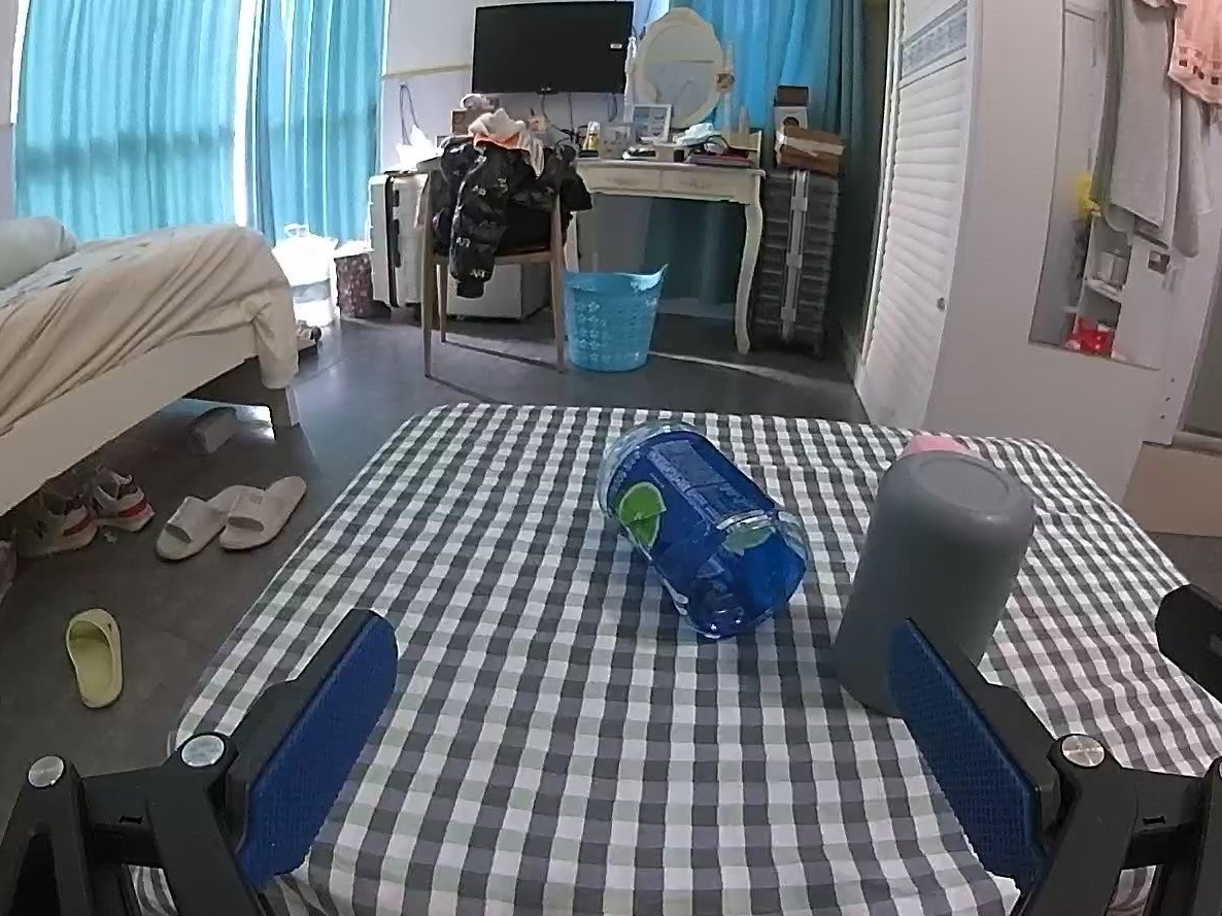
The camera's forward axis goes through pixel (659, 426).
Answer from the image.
1. Express the location of the blue plastic bottle relative to the camera as a 3D vector in meters, with the axes being x right, y down, z forward.
[0.039, 0.050, 0.272]
